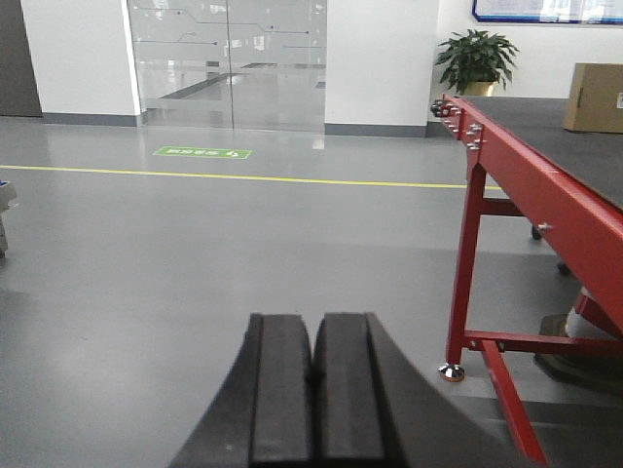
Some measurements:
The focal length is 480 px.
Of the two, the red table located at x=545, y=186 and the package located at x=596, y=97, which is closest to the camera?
the red table
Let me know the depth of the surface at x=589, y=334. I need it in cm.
143.1 centimeters
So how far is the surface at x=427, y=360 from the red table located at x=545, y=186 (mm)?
871 millimeters
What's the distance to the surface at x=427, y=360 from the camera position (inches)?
59.8 inches
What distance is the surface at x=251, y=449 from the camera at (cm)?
7.8 centimeters
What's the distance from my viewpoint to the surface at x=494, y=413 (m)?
1.327 meters
